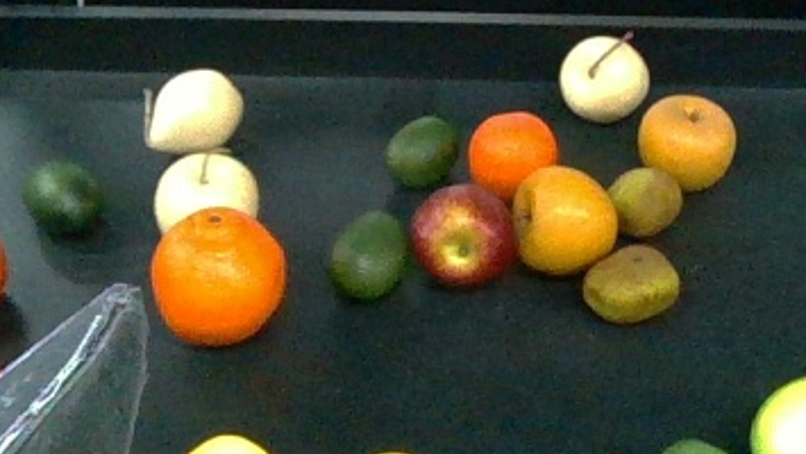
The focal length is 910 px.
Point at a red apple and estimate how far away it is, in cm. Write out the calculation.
Location: (464, 237)
Endpoints: (446, 186), (479, 285)
Size in the image = sqrt((479 - 446)^2 + (285 - 186)^2) = 104 px
Physical size ≈ 8.1 cm
Depth = focal length * physical size / size in the image = 910 * 8.1 / 104 = 70.9 cm
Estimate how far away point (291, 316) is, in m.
0.682
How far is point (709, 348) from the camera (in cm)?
65.0
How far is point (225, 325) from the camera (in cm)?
62.8
